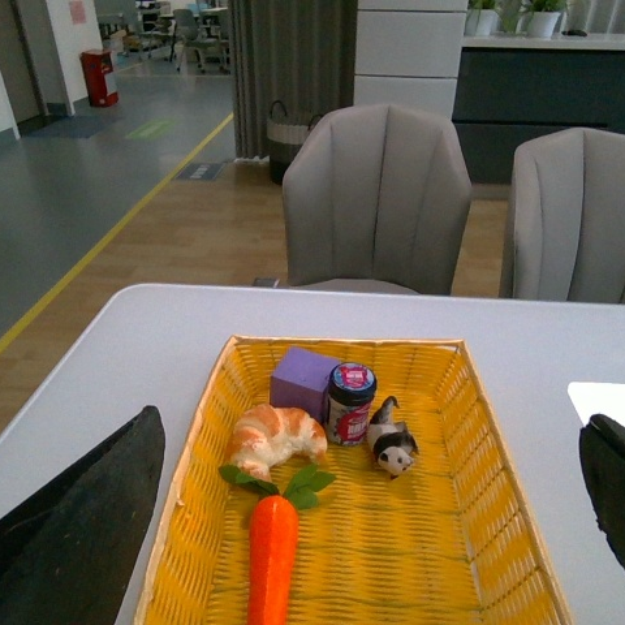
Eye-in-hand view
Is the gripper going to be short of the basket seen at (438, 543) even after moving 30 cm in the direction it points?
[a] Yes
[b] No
b
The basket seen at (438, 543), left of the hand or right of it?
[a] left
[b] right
b
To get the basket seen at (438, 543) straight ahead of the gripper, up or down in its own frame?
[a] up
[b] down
b
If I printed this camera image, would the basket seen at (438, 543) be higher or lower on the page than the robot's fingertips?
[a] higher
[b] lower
b
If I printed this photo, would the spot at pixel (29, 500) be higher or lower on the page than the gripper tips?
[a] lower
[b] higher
a
